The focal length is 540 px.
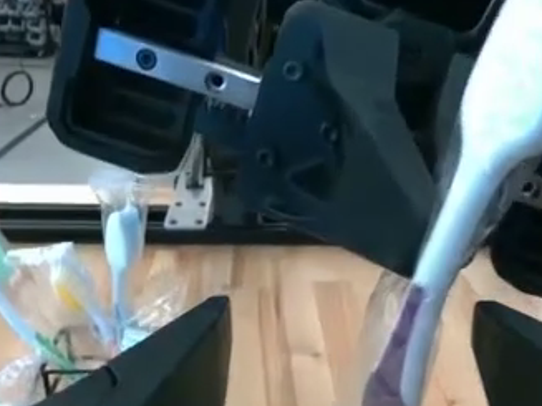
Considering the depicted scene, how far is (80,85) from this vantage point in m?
0.163

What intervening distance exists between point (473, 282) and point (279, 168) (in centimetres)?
56.6

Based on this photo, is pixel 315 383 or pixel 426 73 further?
pixel 315 383

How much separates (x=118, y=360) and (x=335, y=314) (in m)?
0.504

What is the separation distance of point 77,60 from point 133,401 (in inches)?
4.75

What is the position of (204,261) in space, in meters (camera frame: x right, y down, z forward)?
(-0.082, 0.074, 0.679)

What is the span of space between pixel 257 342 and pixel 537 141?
45.0cm

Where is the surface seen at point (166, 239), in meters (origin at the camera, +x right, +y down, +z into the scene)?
(-0.134, 0.048, 0.707)

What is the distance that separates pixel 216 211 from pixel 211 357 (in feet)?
2.024

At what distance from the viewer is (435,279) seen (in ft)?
0.321

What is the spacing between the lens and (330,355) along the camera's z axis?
493 millimetres

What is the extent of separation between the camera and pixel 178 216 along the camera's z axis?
71.5 centimetres

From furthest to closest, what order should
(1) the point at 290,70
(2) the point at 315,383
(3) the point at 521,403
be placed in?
1. (2) the point at 315,383
2. (1) the point at 290,70
3. (3) the point at 521,403

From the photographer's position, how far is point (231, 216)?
2.309ft

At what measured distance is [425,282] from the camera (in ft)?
0.323

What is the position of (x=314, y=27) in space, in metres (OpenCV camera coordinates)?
(0.011, -0.044, 0.136)

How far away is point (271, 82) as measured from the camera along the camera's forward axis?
14.3 centimetres

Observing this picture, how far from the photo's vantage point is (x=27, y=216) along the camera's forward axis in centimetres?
74.5

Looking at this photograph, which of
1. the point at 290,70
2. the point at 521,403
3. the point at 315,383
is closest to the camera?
the point at 521,403

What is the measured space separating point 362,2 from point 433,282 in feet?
0.359

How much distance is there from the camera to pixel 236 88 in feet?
0.514

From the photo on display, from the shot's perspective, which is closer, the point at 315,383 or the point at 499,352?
the point at 499,352
